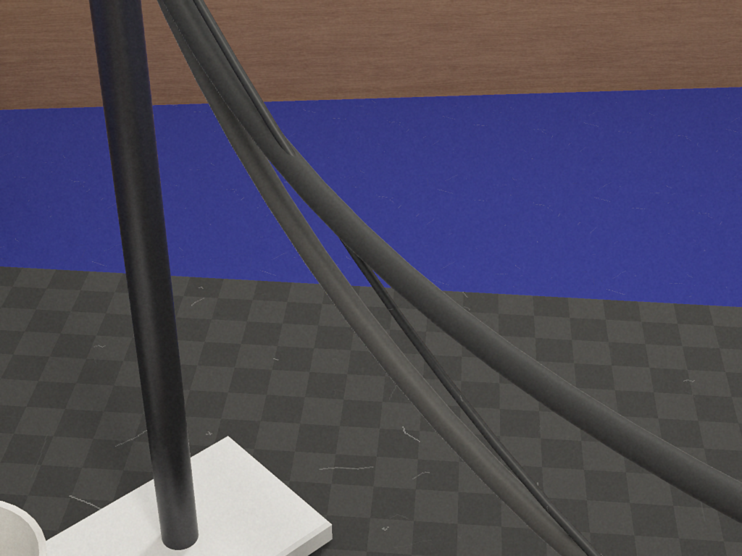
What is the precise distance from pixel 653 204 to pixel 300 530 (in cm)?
216.0

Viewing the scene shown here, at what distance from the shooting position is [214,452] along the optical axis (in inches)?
25.75

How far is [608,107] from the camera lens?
3.015 metres

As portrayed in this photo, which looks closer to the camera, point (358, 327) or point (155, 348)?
point (358, 327)

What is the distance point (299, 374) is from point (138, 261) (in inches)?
9.91

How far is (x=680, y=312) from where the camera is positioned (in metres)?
0.786

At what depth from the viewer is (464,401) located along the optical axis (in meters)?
0.371

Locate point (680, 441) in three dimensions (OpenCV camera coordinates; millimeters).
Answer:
(178, 95, 686)

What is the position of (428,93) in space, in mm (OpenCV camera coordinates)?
(147, -474, 3046)

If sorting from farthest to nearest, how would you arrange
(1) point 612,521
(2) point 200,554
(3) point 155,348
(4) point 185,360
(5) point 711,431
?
1. (4) point 185,360
2. (5) point 711,431
3. (1) point 612,521
4. (2) point 200,554
5. (3) point 155,348

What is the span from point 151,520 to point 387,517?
124 mm

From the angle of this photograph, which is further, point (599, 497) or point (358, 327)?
point (599, 497)

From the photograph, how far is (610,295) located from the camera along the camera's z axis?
236.5 cm

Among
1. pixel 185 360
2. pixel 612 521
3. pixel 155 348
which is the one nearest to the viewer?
pixel 155 348

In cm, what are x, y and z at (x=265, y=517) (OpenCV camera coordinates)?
(-5.5, 12.4, 61.6)

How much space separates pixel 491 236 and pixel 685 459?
2.236 m

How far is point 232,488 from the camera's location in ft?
2.073

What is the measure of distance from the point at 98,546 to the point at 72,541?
0.047 feet

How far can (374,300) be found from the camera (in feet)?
2.603

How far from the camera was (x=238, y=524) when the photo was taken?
611 mm

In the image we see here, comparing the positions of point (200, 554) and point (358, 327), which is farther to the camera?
point (200, 554)

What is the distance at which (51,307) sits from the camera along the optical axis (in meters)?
0.783
